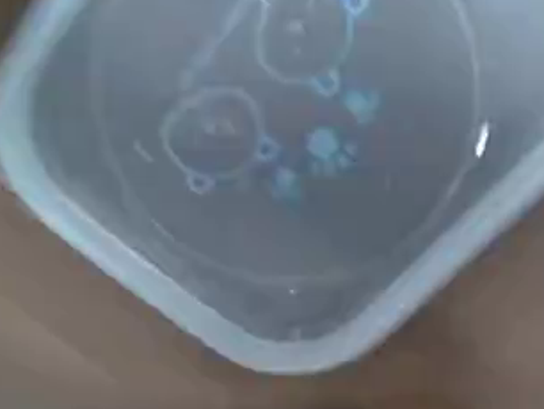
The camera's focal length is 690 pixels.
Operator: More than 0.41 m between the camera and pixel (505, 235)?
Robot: No.
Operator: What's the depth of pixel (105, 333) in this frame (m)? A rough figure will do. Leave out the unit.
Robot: 0.19
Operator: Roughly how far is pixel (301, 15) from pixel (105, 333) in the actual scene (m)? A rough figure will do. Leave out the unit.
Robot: 0.10
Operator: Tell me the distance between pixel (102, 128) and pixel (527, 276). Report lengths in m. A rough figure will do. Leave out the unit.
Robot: 0.11
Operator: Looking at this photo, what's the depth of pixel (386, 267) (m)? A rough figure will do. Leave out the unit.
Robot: 0.17
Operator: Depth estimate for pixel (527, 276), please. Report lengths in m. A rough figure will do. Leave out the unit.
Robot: 0.17
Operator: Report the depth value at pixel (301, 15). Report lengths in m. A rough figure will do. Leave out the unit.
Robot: 0.15
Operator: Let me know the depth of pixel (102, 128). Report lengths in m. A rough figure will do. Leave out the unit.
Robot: 0.17
